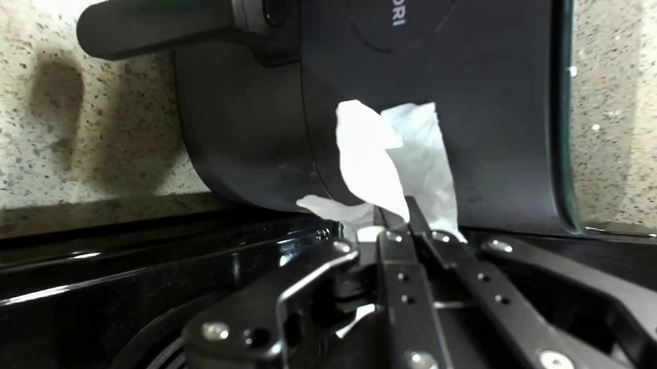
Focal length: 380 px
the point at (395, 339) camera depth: 7.3 centimeters.
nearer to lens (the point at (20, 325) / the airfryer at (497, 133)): The airfryer at (497, 133).
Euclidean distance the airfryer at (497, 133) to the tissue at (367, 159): 6.0 centimeters.
